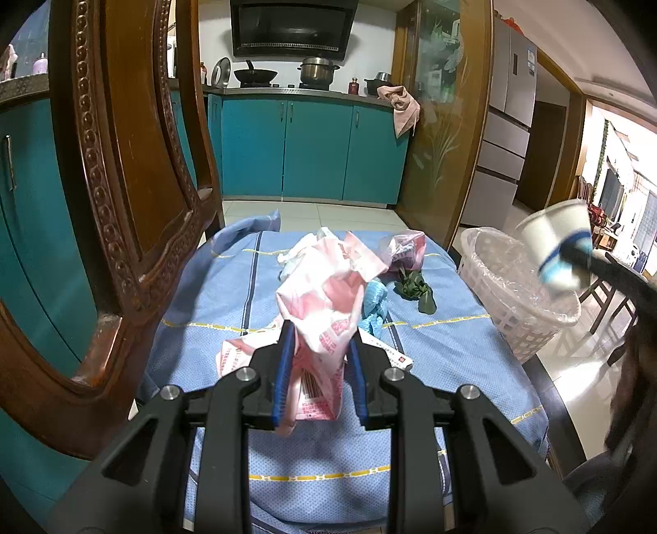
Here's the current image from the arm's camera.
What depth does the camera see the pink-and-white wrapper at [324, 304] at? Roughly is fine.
Looking through the camera, the pink-and-white wrapper at [324, 304] is about 0.1 m away.
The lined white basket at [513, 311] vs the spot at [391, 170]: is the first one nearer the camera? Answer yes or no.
yes
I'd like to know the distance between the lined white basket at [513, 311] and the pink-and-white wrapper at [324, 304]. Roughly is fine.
The pink-and-white wrapper at [324, 304] lies at a distance from the lined white basket at [513, 311] of about 0.3 m.
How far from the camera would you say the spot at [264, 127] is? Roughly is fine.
The spot at [264, 127] is at a depth of 1.4 m.
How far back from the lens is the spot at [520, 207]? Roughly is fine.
Measured from the camera, the spot at [520, 207] is 2.8 m away.
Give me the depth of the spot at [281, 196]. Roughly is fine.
The camera is separated from the spot at [281, 196] by 1.7 m.
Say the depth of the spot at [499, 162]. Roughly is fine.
From the viewpoint of this photo, the spot at [499, 162] is 1.4 m away.
